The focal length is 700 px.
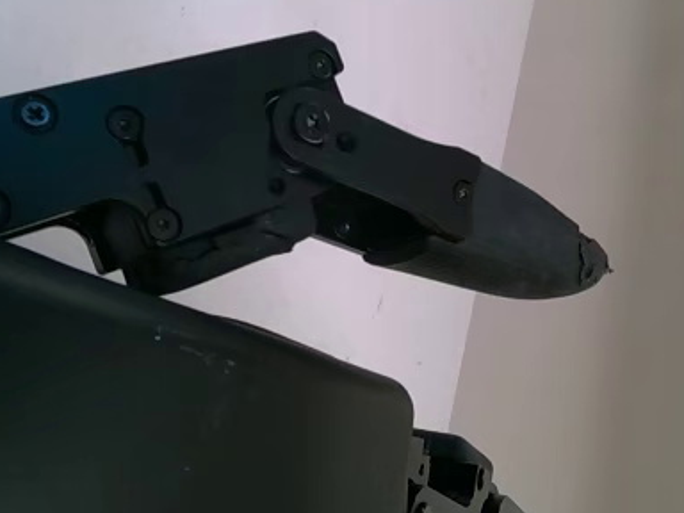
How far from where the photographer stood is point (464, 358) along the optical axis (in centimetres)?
58.4

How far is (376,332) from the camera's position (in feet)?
1.489

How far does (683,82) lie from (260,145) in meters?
0.610

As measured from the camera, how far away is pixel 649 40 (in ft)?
2.011

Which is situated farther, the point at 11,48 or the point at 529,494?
the point at 529,494

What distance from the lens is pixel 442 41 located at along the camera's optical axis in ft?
1.601

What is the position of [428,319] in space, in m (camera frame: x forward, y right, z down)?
(0.517, 0.064, 0.046)

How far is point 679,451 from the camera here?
1.690ft

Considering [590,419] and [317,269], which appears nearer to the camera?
[317,269]

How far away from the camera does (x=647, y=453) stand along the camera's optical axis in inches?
20.57

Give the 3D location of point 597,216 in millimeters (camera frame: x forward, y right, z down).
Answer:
(586, 217, -34)

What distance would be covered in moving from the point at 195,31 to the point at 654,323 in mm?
431

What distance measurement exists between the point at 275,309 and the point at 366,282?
0.092 m

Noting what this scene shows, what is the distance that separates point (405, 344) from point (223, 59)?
421mm

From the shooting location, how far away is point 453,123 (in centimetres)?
51.8

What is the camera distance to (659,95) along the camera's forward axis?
59.6 cm

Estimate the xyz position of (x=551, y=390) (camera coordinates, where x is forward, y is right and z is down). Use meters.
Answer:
(0.559, 0.167, 0.106)

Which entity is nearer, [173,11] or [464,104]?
[173,11]

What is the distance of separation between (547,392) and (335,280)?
25.0cm

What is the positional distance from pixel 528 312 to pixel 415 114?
21.4cm

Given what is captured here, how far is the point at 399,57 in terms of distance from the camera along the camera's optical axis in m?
0.434

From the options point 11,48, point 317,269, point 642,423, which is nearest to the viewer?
point 11,48

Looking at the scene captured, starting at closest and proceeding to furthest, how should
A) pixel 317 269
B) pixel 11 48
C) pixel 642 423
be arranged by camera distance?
pixel 11 48 < pixel 317 269 < pixel 642 423
